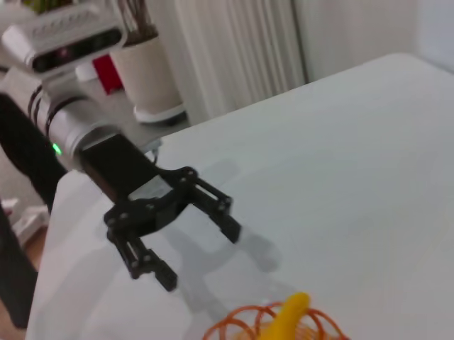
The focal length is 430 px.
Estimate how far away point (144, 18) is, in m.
2.49
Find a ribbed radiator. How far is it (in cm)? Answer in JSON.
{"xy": [234, 52], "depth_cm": 166.1}
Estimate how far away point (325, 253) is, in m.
0.40
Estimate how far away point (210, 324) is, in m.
0.38
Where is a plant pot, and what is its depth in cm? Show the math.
Position in the image: (142, 66)
Opposite edges: (134, 45), (164, 119)
Size in the image = sqrt((164 - 134)**2 + (119 - 45)**2) = 80 px
Real size ~ 42.9 cm
Depth = focal length * real size / size in the image = 430 * 42.9 / 80 = 230.6 cm
